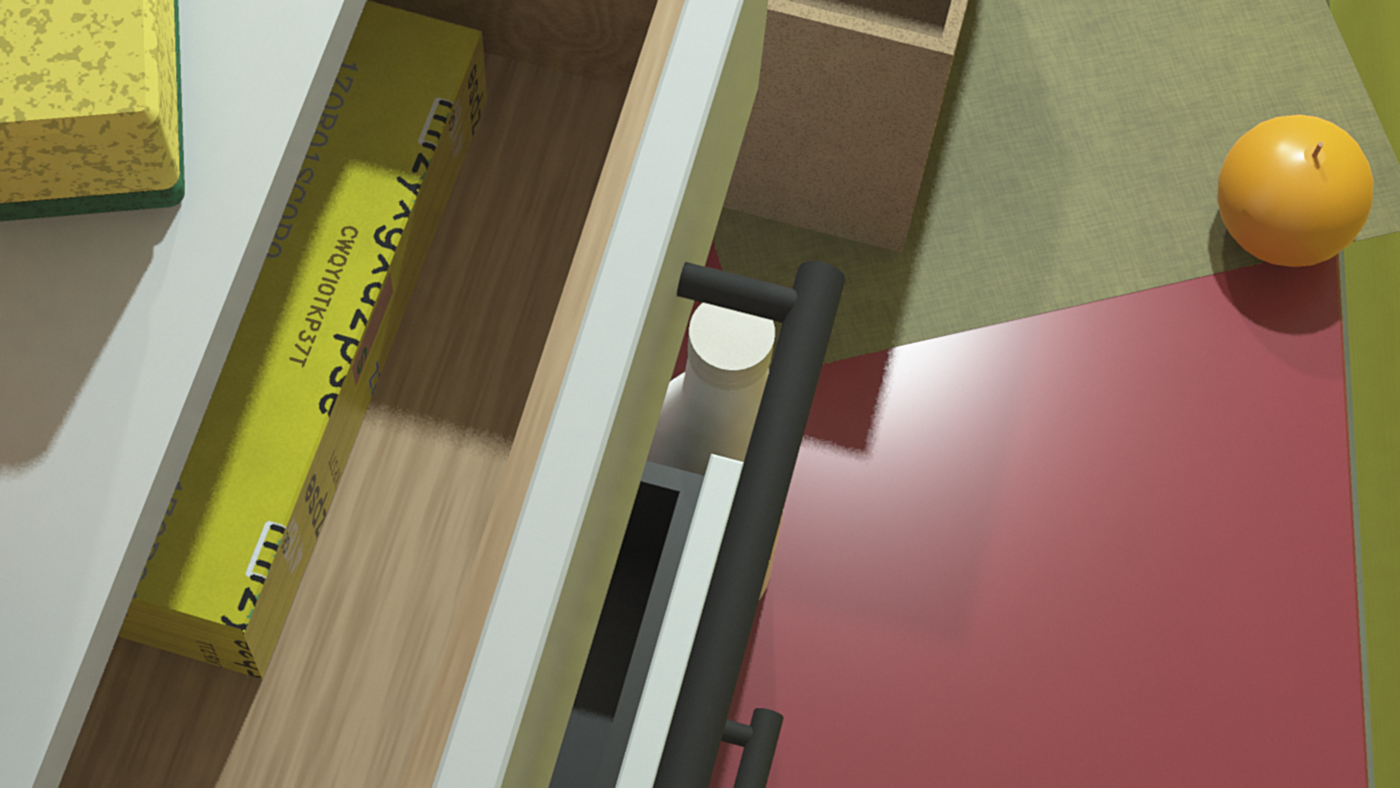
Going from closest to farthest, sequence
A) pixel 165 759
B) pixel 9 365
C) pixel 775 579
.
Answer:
pixel 9 365 < pixel 165 759 < pixel 775 579

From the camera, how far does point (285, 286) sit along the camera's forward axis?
528mm

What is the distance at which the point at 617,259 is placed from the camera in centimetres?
46.9

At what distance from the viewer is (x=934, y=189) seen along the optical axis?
3.641ft

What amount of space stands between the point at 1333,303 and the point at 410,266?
0.65 m

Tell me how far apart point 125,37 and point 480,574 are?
0.402 ft

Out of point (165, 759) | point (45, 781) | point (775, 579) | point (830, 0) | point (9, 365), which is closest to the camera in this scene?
point (45, 781)

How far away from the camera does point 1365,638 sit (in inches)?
70.62

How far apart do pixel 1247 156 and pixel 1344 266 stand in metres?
0.91

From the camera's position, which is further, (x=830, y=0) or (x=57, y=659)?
(x=830, y=0)

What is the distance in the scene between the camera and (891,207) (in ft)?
3.48

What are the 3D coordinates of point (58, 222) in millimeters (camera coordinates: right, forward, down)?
(-124, 449, -33)

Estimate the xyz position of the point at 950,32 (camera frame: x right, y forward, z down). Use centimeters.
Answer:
(10.2, 94.5, -14.7)

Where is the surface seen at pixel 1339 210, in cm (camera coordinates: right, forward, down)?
(28.9, 105.0, -8.3)

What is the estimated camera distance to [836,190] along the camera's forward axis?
1.06 meters

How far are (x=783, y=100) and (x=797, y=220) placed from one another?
10.1cm

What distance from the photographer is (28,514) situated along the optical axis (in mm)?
424

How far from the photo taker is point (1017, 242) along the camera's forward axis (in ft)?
3.61

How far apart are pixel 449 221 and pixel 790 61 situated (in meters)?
0.42

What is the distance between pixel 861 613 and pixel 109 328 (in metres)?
0.62

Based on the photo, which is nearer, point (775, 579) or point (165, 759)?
point (165, 759)

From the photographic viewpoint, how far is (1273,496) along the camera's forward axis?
41.39 inches
